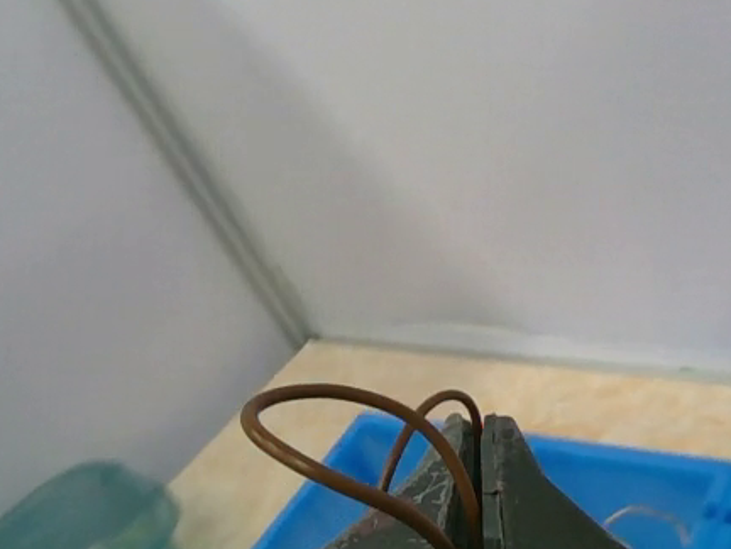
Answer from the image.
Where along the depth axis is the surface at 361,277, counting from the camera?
The depth is 34.9 inches.

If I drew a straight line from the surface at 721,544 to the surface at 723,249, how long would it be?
Straight line: 10.9 inches.

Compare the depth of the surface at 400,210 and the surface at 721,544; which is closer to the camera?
The surface at 721,544, it seems.

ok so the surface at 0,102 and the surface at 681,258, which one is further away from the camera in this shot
the surface at 0,102

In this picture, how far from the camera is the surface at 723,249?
21.4 inches or so.

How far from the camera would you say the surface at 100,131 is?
About 34.1 inches.

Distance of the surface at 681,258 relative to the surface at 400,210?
Close to 11.7 inches.

